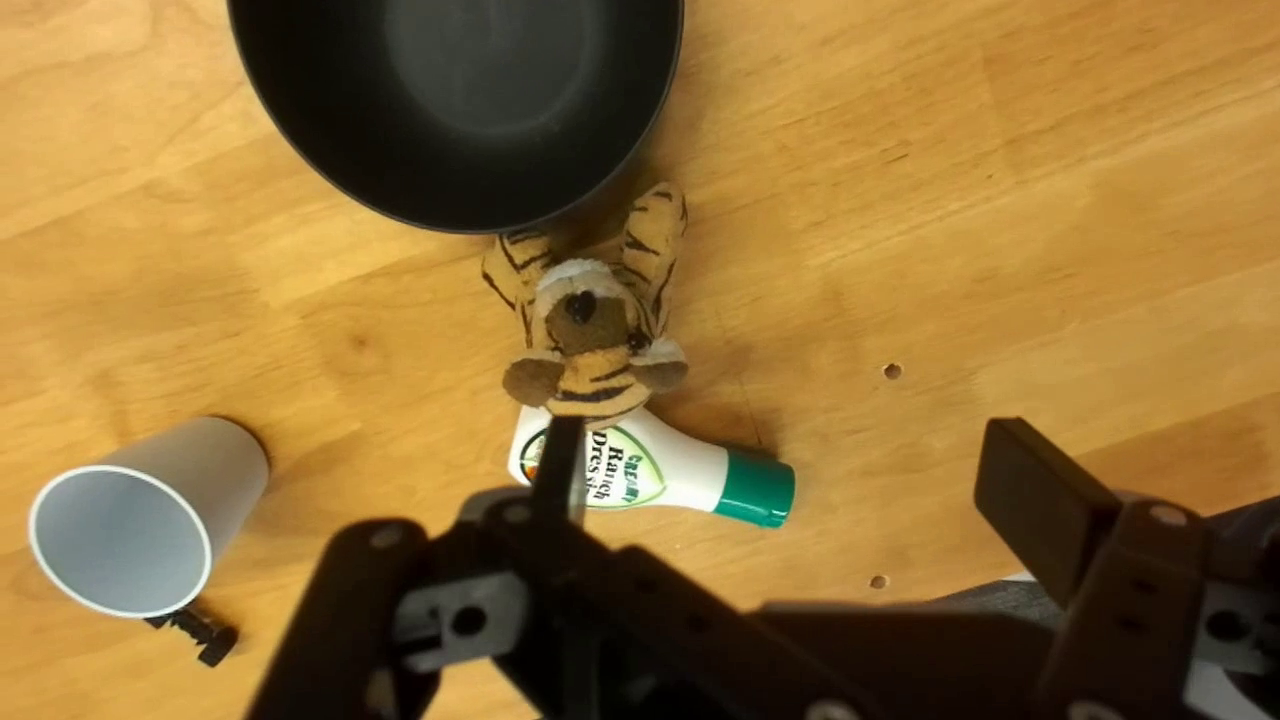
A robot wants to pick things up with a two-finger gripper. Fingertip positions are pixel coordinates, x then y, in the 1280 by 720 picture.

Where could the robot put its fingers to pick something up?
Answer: [[83, 444], [232, 573]]

